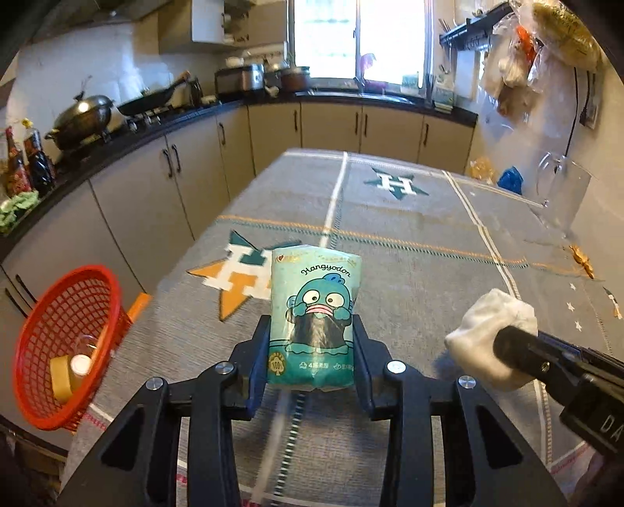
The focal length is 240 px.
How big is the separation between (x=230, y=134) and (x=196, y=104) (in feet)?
1.541

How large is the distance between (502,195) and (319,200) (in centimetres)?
40.2

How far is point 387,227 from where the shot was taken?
26.3 cm

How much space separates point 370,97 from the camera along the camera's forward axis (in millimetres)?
1172

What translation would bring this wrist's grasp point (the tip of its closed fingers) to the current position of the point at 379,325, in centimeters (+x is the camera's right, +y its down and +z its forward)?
(5.1, 1.4, 3.7)

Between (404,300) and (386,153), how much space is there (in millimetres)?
1369

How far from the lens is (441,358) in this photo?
0.143m

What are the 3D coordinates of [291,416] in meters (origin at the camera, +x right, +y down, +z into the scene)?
(-0.011, 0.092, 0.118)

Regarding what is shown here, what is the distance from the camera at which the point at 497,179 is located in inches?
27.64

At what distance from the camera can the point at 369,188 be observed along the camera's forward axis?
336 millimetres

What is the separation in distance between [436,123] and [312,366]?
59.50 inches

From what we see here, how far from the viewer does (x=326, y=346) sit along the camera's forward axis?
0.096 m

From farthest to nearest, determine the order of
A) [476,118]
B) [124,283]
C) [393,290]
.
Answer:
[476,118], [124,283], [393,290]

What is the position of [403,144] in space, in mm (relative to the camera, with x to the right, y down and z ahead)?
(556, -690, 1243)

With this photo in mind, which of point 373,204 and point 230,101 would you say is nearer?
point 373,204

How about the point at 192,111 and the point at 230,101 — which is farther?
the point at 230,101

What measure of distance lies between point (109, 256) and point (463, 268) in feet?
3.040

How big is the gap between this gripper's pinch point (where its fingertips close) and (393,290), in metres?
0.095

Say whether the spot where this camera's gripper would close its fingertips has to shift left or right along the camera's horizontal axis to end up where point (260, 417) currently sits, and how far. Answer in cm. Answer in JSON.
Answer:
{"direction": "left", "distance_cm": 2.9}

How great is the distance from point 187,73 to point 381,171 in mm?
1033

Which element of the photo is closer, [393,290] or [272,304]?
[272,304]

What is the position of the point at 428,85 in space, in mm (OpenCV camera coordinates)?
(887, -1308, 1289)

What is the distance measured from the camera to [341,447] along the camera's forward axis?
0.339 ft

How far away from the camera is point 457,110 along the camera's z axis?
1.218m

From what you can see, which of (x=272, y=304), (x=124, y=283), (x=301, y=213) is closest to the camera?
(x=272, y=304)

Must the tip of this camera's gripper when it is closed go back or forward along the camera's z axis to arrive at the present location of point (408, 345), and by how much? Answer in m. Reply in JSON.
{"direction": "forward", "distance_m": 0.024}

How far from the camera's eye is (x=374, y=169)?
0.396 metres
